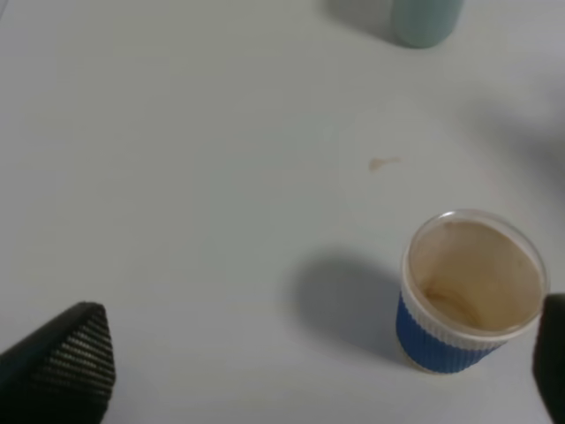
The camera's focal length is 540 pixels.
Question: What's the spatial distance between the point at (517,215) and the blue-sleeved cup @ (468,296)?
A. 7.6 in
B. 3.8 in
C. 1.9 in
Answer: B. 3.8 in

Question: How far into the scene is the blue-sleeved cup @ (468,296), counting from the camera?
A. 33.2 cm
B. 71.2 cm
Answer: A. 33.2 cm

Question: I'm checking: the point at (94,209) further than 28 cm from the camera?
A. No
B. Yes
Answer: B. Yes

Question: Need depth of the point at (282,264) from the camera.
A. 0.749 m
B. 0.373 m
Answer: B. 0.373 m

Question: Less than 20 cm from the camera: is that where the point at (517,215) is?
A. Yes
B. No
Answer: B. No

